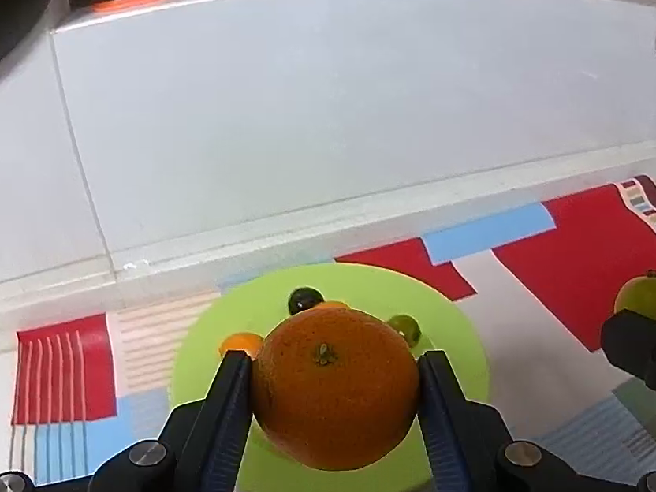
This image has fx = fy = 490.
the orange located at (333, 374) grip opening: 0.037 m.
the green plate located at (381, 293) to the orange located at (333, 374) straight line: 0.294 m.
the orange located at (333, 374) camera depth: 0.097 m.
